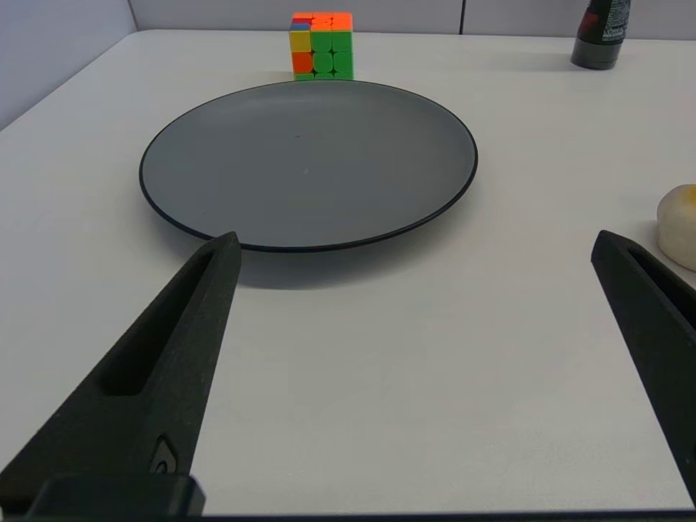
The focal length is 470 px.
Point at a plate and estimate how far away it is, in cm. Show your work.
Position in the image: (307, 164)
Edge pixels: (139, 172), (476, 161)
Size in pixels = sqrt((476 - 139)^2 + (172 - 161)^2) = 337 px
True size: about 21.6 cm
Depth = focal length * true size / size in pixels = 470 * 21.6 / 337 = 30.1 cm
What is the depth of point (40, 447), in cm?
6.3
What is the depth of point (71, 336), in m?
0.225
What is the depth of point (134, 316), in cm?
23.5
